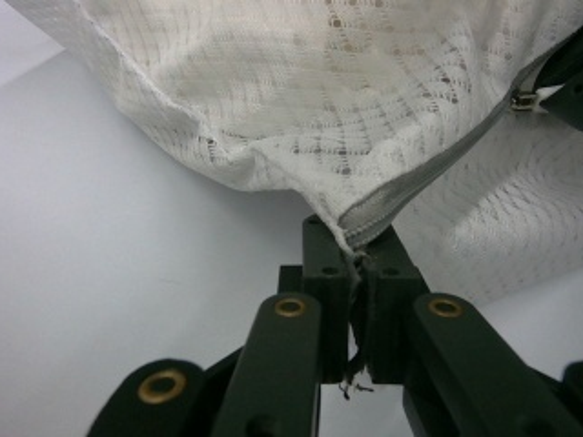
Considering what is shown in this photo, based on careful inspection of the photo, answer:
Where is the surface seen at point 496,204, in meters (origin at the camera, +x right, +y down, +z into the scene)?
(0.087, -0.006, 0.162)

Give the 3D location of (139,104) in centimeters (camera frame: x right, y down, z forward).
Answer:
(-6.3, -4.7, 16.7)

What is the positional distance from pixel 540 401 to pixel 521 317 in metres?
0.117

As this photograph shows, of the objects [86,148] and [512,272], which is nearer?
[512,272]

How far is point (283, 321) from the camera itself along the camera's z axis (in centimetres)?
6.9

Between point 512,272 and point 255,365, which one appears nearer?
point 255,365

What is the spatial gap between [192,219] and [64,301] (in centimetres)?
6.1

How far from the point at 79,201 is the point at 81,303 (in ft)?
0.180

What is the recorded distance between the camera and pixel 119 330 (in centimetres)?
15.9

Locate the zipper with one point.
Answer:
(436,172)

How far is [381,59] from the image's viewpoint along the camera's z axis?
0.428ft

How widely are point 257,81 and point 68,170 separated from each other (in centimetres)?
12.5

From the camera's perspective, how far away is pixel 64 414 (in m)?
0.143

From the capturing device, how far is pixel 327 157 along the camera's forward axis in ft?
0.335

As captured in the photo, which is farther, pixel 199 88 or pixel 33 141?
pixel 33 141

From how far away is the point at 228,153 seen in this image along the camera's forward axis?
13.6 centimetres

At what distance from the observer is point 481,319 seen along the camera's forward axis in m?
0.066

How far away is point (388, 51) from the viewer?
0.130m
